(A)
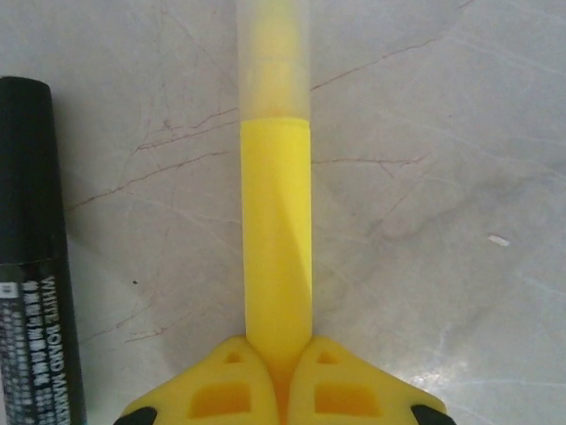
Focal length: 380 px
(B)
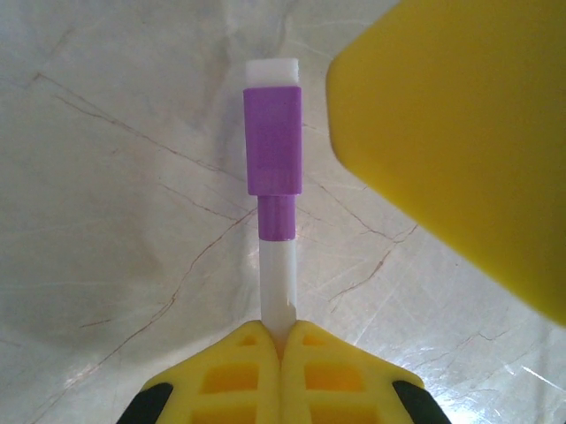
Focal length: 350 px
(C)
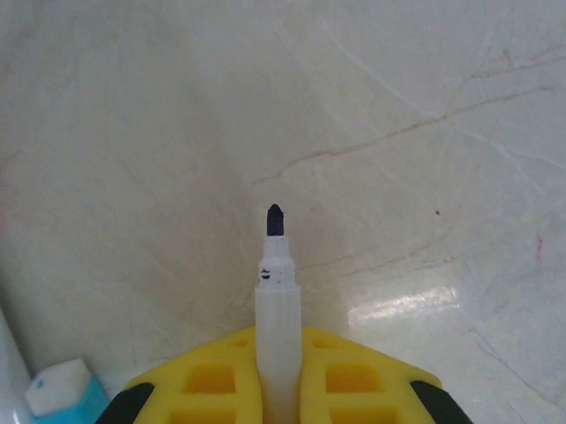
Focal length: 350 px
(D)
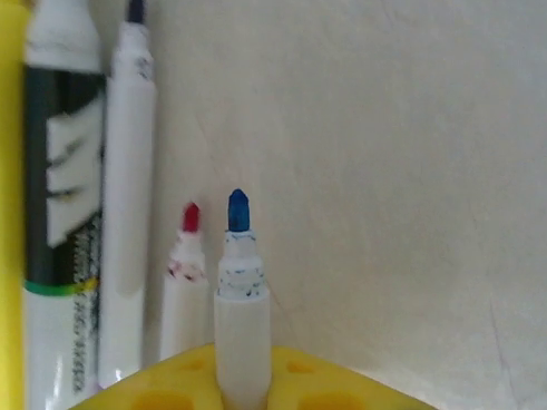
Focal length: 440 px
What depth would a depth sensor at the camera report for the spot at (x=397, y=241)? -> I'd estimate 8.9 cm.
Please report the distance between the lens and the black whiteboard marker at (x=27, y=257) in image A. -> The black whiteboard marker at (x=27, y=257) in image A sits about 7.8 cm away.
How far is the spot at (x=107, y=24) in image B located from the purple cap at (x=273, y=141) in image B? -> Just about 4.1 cm.
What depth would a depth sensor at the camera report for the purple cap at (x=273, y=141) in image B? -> About 7.7 cm from the camera.
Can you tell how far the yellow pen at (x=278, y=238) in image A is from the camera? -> Around 8.0 cm.
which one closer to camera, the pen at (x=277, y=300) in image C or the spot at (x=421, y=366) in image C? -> The closer one is the pen at (x=277, y=300) in image C.
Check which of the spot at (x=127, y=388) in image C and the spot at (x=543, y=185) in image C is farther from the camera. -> Looks like the spot at (x=543, y=185) in image C.
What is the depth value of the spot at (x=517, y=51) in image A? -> Somewhere near 8.9 cm.
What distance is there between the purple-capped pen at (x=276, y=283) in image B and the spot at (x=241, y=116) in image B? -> The distance is about 4.3 cm.
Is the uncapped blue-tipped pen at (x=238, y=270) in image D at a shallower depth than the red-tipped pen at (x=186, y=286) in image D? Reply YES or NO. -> YES
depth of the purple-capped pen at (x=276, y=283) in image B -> Its depth is about 8.3 cm.
